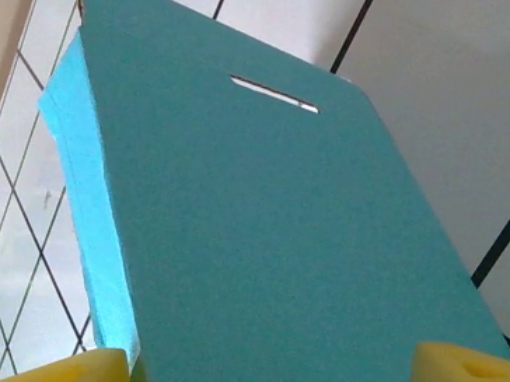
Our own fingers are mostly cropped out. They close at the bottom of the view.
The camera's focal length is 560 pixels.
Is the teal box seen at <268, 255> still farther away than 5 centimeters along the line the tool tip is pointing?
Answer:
Nope.
